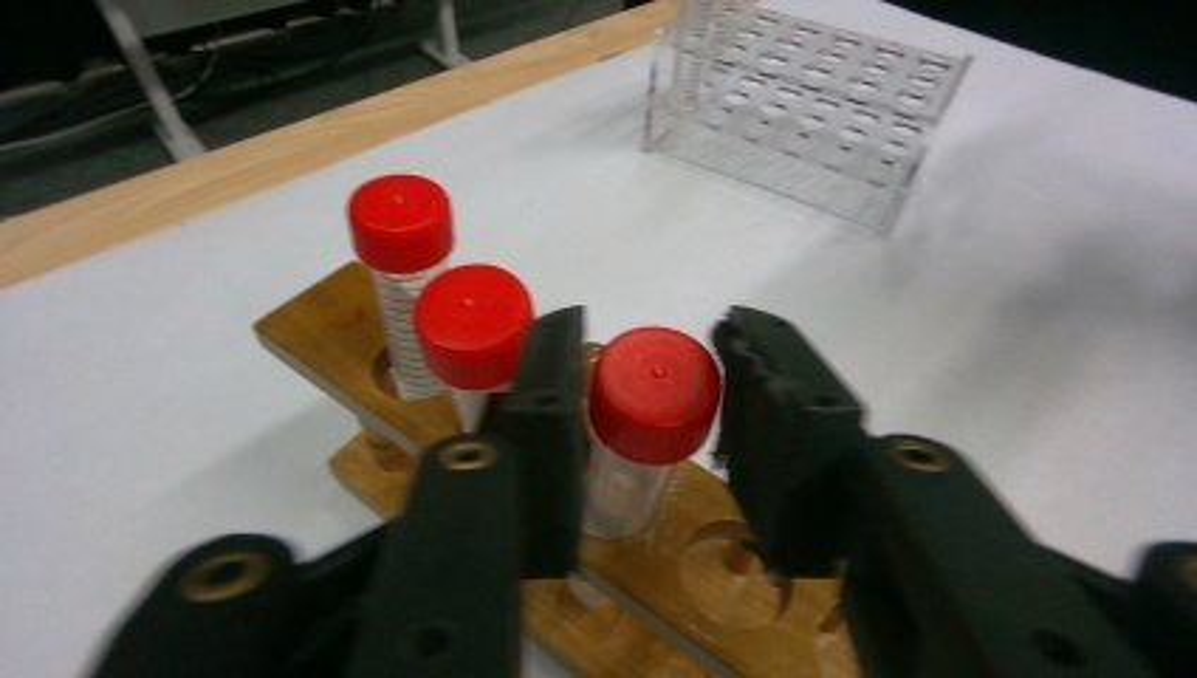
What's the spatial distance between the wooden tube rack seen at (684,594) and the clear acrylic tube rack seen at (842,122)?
0.270 m

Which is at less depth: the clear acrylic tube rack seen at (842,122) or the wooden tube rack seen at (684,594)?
The wooden tube rack

